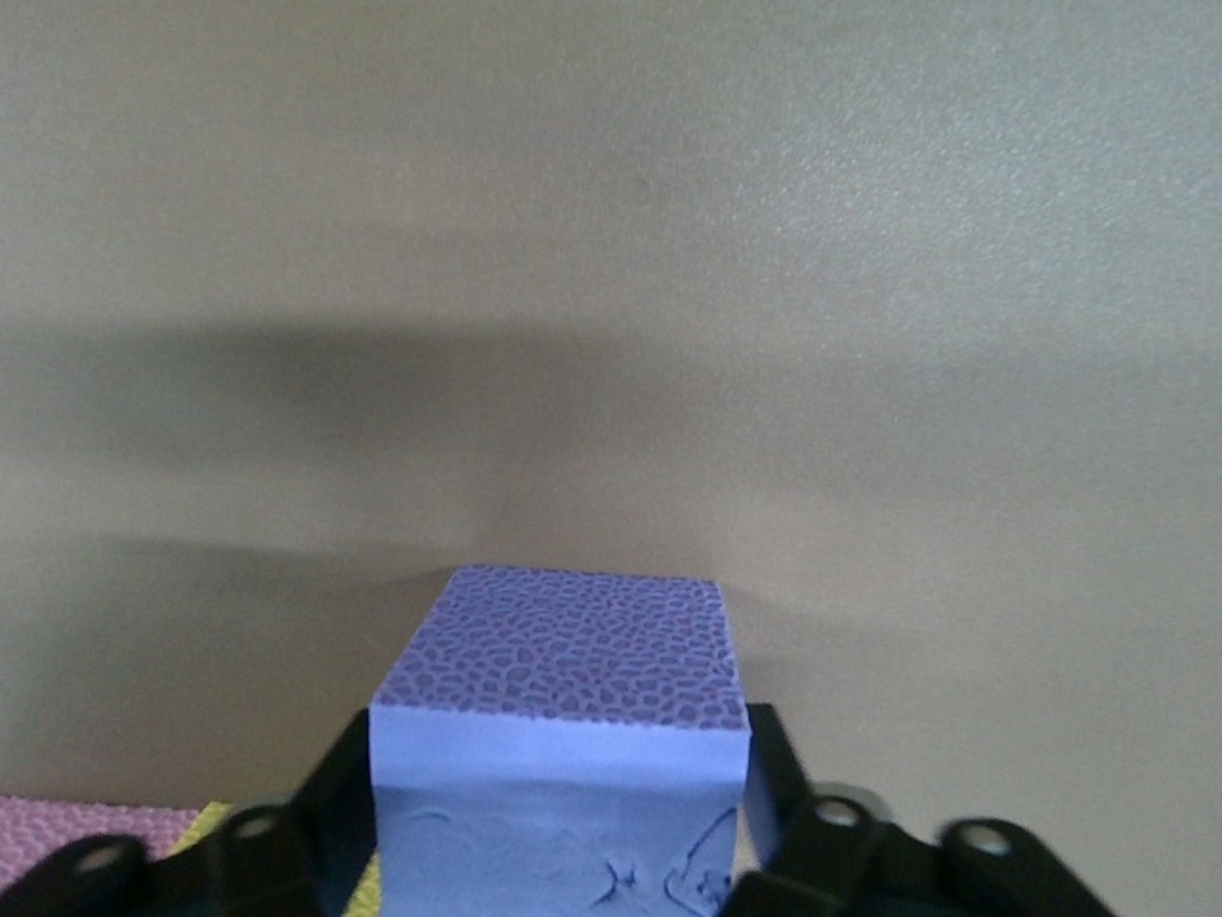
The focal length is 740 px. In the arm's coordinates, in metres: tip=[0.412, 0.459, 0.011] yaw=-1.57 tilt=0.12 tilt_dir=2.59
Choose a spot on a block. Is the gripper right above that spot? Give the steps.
Block: pixel (562, 734)
Going straight down, the gripper lands at: (567, 730)
Offset right in the image: about 0.005 m
Offset up in the image: about 0.027 m
Image right, in the arm's axes = (cos(yaw), sin(yaw)) = (cos(-1.57), sin(-1.57)) = (0.001, -1.000)
Image up, in the arm's axes = (-sin(yaw), cos(yaw)) = (1.000, 0.001)
Move = offset right * image right + offset up * image up = 0.005 * (0.001, -1.000) + 0.027 * (1.000, 0.001) = (0.027, -0.005) m
Goal = tip + move = (0.412, 0.459) + (0.027, -0.005) = (0.439, 0.454) m
Distance to move = sqrt(0.027^2 + (-0.005)^2) = 0.027 m
Lined up (within 0.02 m)? 0.027 >= 0.02, so no
